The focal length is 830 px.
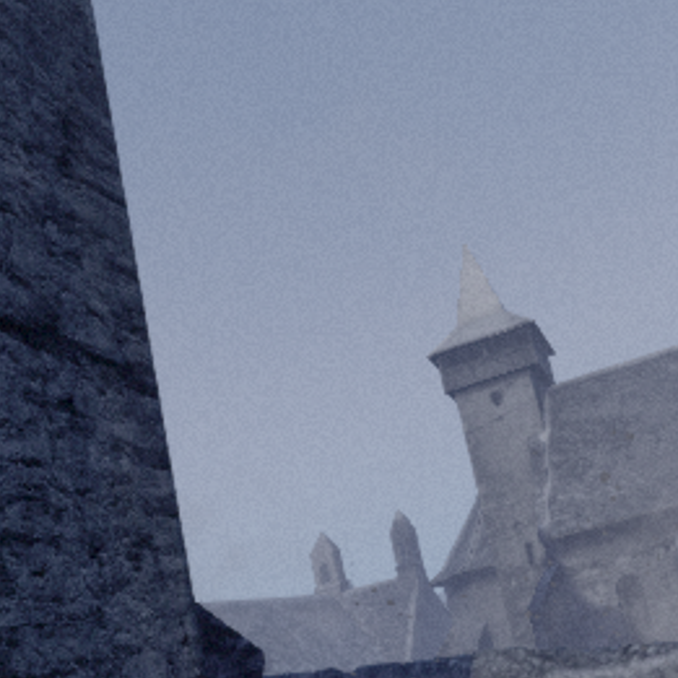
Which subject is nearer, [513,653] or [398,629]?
[513,653]

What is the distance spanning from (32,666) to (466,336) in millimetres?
29781

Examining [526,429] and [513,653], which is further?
[526,429]

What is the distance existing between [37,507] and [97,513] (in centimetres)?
38

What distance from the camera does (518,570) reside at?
95.4ft

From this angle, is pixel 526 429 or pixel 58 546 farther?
pixel 526 429

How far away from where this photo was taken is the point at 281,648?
3984 cm

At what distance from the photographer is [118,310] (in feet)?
16.3

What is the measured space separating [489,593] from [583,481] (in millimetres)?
8447

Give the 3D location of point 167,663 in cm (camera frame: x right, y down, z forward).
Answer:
(-86, 168, 420)

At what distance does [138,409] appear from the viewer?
4.79 m

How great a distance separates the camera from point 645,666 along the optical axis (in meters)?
8.16

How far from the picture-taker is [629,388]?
30.0m

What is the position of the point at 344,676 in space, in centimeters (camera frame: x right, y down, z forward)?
(9, 421, 986)

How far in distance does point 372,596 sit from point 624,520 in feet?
93.5

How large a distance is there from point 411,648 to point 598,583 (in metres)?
22.2

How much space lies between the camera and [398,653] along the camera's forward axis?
149 feet

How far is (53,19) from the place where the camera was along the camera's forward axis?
5.47 meters

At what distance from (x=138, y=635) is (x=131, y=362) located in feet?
5.06

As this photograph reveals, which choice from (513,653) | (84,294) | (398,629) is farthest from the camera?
(398,629)

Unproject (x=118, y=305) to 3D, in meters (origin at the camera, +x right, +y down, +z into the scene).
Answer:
(-1.22, -0.15, 4.98)

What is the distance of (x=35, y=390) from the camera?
13.5 ft

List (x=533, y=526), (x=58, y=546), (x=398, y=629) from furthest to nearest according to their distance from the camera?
(x=398, y=629), (x=533, y=526), (x=58, y=546)
